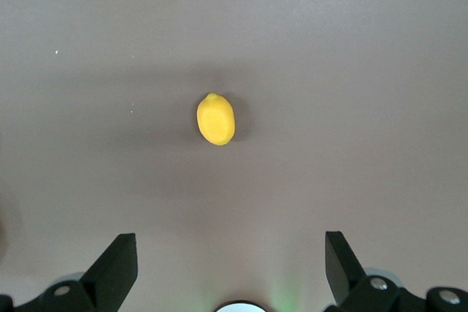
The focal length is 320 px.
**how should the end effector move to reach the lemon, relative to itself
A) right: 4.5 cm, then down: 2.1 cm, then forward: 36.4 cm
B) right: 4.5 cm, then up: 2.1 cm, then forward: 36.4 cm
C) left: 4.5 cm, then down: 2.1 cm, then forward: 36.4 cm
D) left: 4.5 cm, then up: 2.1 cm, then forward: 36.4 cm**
D)

